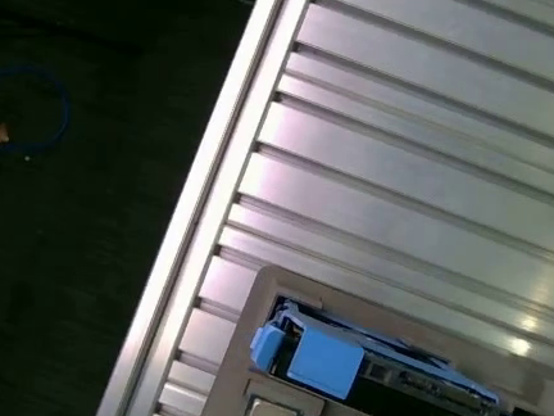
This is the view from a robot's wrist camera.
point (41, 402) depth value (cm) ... 114.7
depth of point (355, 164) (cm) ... 36.8
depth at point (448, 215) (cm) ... 36.3
